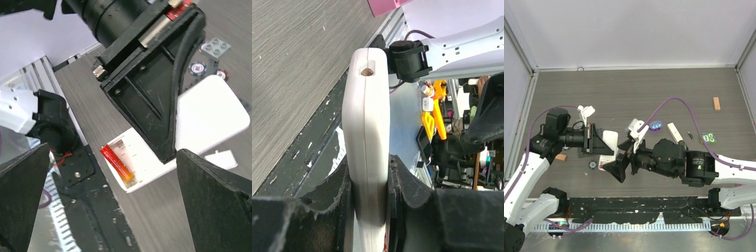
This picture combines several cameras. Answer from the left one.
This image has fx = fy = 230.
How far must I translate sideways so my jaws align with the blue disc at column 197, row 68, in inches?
That's 7.5 in to the right.
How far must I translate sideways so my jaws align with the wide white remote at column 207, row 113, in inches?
That's 3.1 in to the right.
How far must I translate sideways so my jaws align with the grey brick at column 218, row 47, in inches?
That's 6.5 in to the right.
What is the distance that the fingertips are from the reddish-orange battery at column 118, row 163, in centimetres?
About 7.4 cm straight-line.
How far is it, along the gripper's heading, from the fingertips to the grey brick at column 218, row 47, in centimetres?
Approx. 24.6 cm.
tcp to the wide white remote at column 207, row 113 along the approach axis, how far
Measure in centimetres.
Approx. 4.8 cm.
